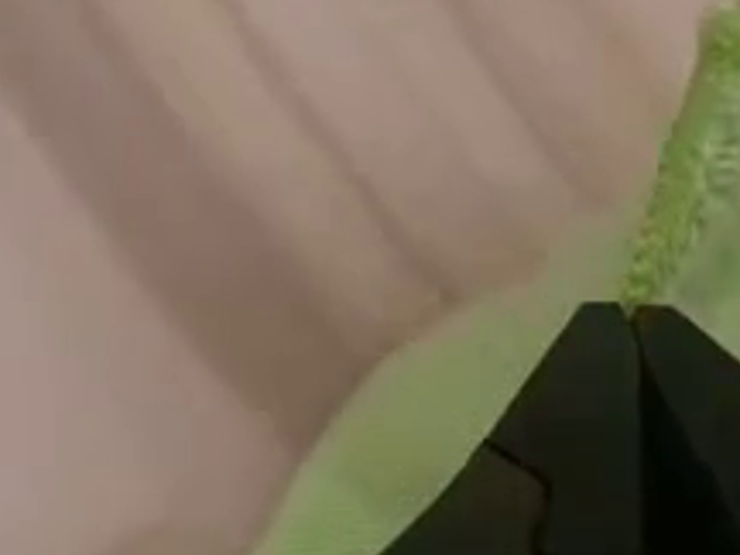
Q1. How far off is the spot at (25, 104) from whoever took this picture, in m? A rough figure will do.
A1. About 0.25 m.

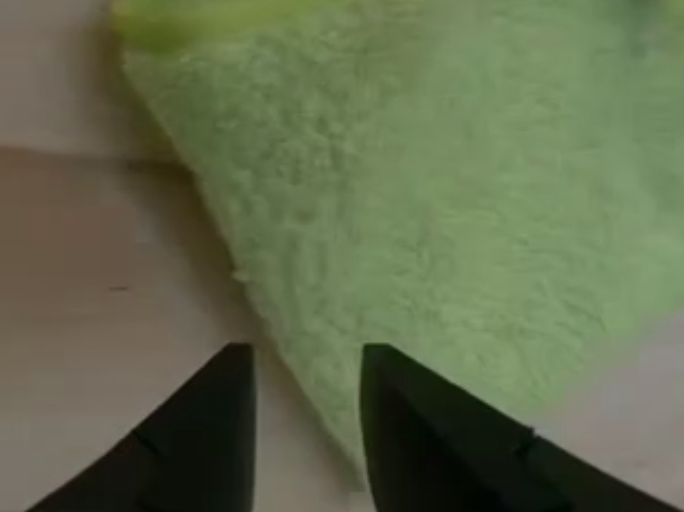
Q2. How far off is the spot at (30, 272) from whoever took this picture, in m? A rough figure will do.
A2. About 0.12 m.

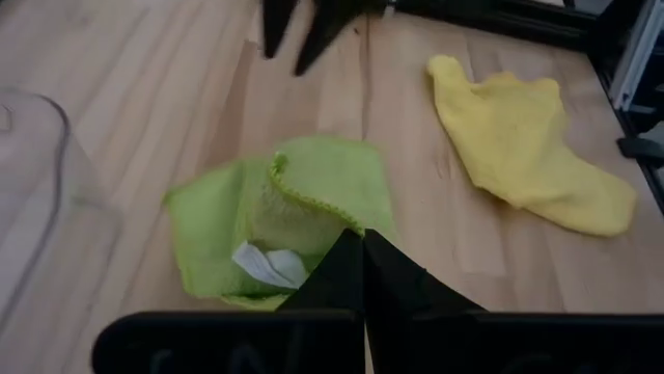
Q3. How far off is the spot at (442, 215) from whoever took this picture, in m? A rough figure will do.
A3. About 0.31 m.

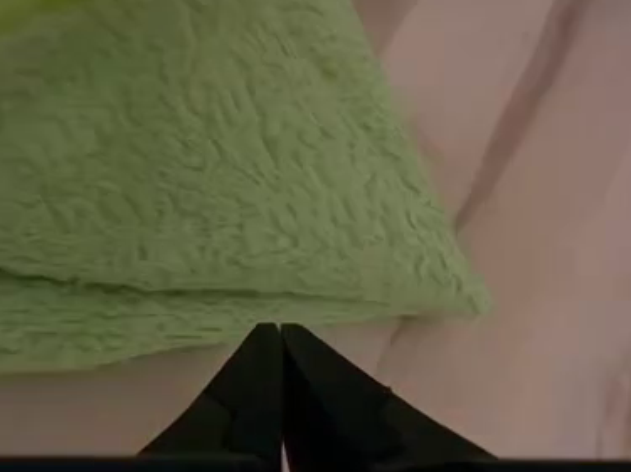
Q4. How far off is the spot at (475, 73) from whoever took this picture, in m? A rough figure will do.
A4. About 0.19 m.

